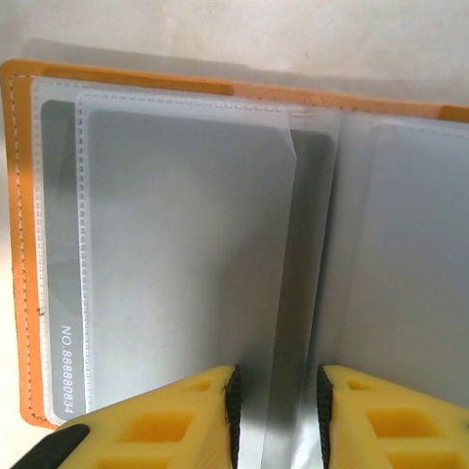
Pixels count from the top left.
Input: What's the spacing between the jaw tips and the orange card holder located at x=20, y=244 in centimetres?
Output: 8.2 centimeters
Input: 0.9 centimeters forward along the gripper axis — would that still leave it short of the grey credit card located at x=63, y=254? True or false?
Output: True
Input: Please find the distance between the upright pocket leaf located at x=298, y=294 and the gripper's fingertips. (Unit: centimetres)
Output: 2.3 centimeters
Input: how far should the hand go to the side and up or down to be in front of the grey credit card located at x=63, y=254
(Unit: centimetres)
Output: 5.7 centimeters left / 2.5 centimeters up
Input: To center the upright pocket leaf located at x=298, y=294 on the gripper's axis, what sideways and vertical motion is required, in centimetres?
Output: 0.4 centimeters right / 2.2 centimeters up
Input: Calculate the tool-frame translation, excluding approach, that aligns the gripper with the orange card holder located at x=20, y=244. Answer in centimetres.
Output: 7.3 centimeters left / 2.4 centimeters up
